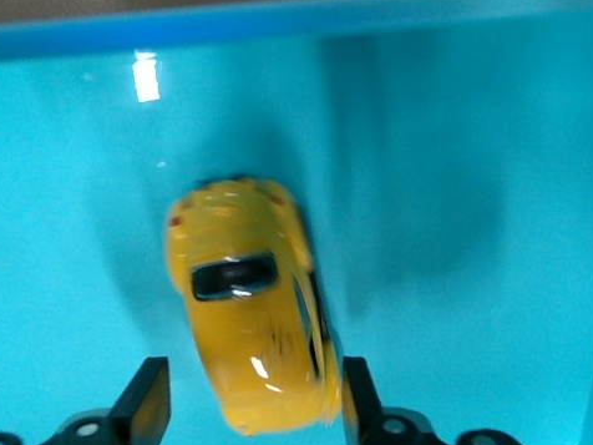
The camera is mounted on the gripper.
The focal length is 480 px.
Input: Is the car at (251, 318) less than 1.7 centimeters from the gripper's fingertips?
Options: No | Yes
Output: No
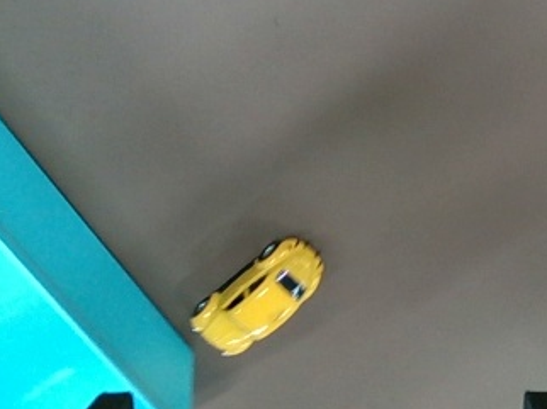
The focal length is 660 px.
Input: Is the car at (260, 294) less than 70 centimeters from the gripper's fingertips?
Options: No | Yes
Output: Yes
